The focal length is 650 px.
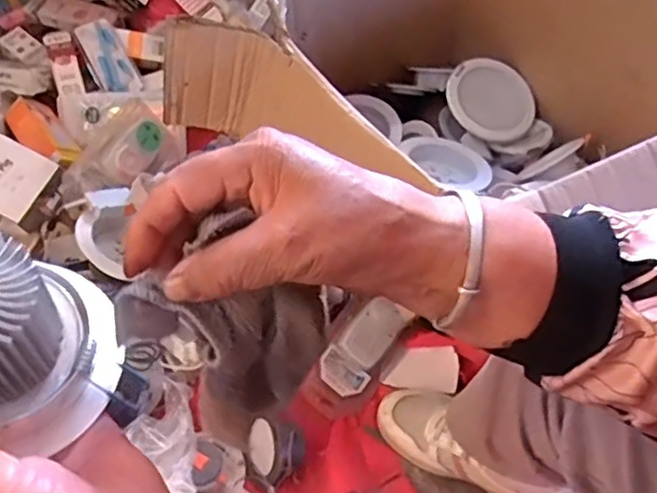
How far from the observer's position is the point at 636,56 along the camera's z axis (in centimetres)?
84.1

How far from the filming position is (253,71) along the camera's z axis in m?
0.78

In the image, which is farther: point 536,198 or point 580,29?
point 580,29

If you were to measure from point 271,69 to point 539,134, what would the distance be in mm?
442

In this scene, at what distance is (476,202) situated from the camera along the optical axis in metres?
0.29

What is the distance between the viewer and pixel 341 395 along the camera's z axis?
847mm

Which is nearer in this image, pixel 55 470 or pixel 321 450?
pixel 55 470

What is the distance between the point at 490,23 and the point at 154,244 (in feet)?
2.83

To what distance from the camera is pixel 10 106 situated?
3.389 feet

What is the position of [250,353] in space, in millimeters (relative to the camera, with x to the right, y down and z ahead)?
(-34, 47, 283)

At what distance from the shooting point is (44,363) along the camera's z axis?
271 mm

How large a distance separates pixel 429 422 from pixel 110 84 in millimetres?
774

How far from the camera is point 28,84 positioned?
3.553ft

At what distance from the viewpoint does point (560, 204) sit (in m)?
0.61

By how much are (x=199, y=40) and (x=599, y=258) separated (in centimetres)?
58.3

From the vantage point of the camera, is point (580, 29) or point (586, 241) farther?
point (580, 29)

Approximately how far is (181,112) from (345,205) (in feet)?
2.04

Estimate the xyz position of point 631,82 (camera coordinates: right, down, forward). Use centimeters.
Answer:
(40.3, -21.9, 88.0)

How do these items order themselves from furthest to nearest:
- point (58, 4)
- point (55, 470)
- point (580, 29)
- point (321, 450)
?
point (58, 4) > point (580, 29) > point (321, 450) > point (55, 470)

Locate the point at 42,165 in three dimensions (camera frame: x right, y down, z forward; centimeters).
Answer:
(-39.7, -11.2, 87.7)

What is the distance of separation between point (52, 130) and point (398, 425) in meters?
0.72

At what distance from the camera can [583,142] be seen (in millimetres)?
909

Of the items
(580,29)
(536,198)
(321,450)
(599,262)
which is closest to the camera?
(599,262)
